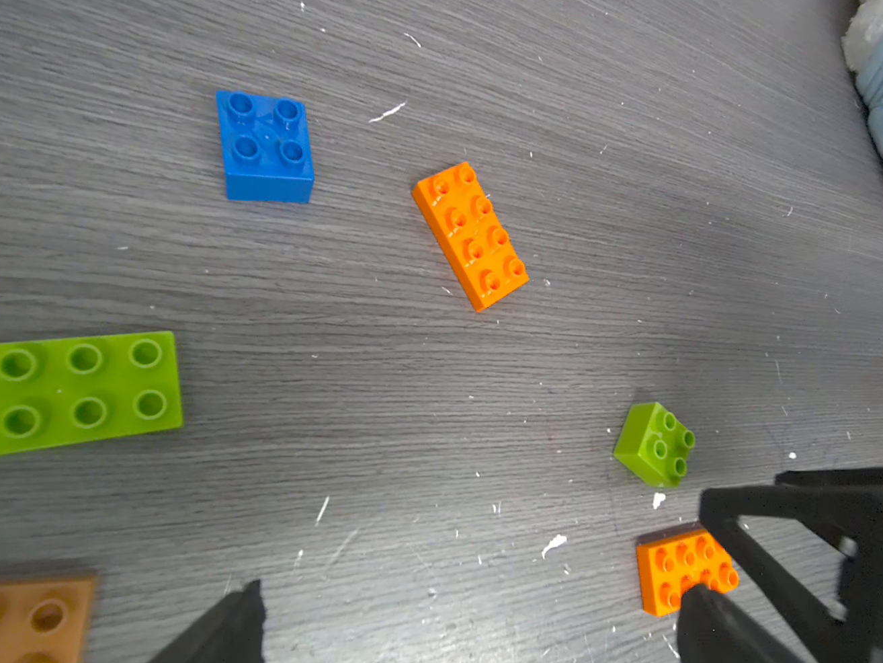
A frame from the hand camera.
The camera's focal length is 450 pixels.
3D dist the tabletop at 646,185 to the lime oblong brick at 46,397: 320mm
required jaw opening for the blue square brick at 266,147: 32mm
